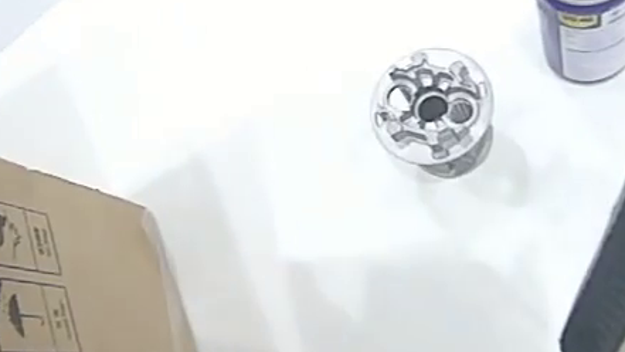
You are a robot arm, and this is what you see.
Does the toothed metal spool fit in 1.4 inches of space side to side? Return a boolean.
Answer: false
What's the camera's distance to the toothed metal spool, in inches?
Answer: 12.9
